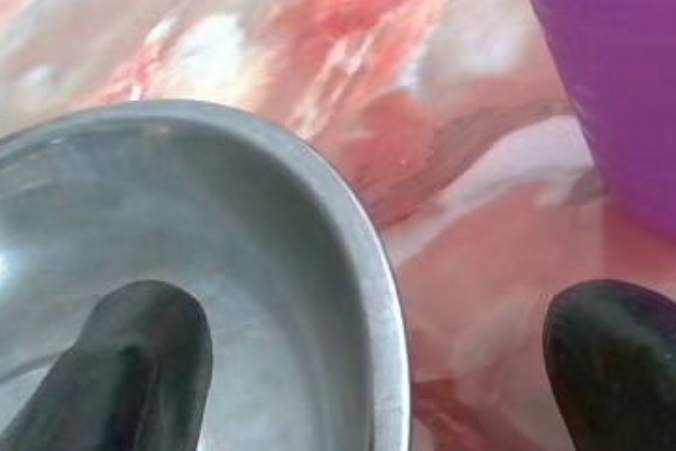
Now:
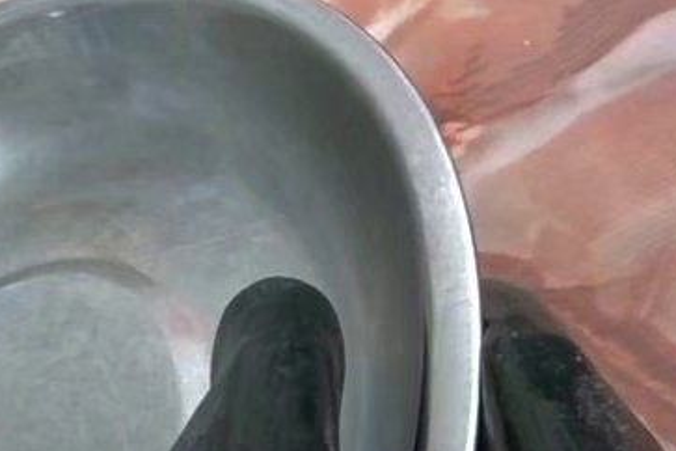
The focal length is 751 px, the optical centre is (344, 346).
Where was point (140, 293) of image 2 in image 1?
hidden
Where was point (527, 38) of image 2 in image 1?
[404, 157]
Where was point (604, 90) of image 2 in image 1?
[464, 203]
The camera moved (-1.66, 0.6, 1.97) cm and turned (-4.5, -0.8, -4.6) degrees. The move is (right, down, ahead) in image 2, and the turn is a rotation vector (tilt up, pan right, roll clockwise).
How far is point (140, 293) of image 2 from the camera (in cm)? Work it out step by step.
Match in image 1: hidden, so can't triangulate
Depth by eye ≈ 14.7 cm
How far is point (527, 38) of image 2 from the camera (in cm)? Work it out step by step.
Match in image 1: (404, 157)
Lens distortion: small
Without the rotation = (404, 157) rotated by (4.5, 0.8, 4.6) degrees = (434, 99)
Disparity in x = 434 − 527 = -93 px
Pixels from centre = 434 − 344 = 90 px
Depth = (focal length × move right − pixels from centre × move ahead) / disparity = (751 × (-1.66) − 90 × 1.97) / (-93) = (-1246.66 − 177.3) / (-93) = -1423.96 / (-93) = 15.3 cm
